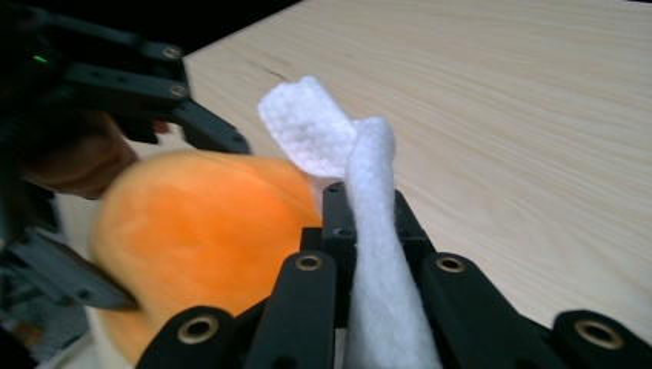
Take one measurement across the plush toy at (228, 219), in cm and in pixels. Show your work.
Physical span ≈ 7.4 cm
Edges: (110, 275), (309, 181)
Apparent span = √((309 − 110)² + (275 − 181)²) = 220 px
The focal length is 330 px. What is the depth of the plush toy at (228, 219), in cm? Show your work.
Depth = focal length × physical span ÷ apparent span = 330 × 7.4 ÷ 220 = 11.1 cm
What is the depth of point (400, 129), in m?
0.294
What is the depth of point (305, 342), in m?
0.050
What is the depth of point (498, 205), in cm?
22.2
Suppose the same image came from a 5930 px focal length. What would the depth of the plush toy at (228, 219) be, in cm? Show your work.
Depth = focal length × physical span ÷ apparent span = 5930 × 7.4 ÷ 220 = 199.5 cm
